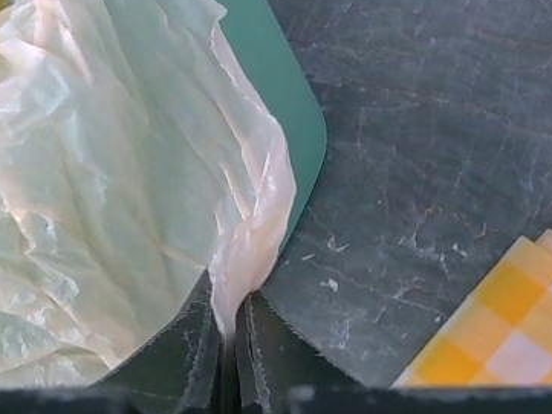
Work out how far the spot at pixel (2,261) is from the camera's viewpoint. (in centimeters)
Approximately 17 centimeters.
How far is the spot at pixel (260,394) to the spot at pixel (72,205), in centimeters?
Around 11 centimeters, point to point.
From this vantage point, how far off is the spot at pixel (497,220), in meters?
Depth: 0.35 meters.
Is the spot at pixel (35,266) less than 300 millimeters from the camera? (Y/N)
Y.
